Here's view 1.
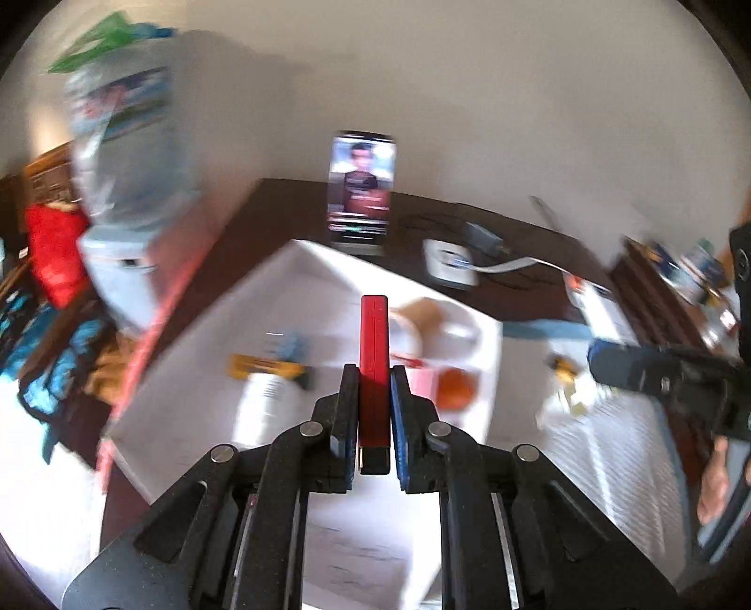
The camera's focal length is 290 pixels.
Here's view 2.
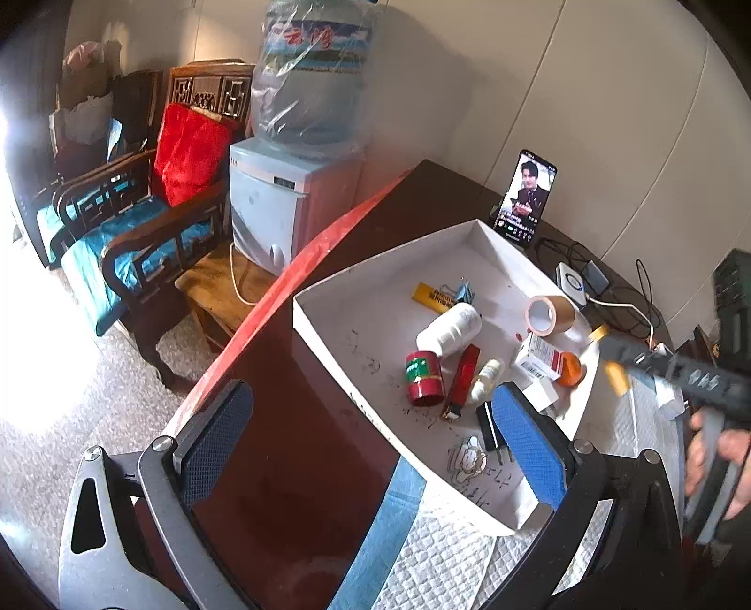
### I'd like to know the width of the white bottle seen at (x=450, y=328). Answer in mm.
38mm

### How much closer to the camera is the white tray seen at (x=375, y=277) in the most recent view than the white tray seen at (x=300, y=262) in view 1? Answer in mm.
56mm

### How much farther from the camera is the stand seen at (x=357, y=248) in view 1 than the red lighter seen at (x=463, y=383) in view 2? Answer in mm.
159mm

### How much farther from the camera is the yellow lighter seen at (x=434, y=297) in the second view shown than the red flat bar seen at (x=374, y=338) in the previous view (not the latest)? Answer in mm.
180mm

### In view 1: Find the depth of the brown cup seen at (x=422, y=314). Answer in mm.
271mm

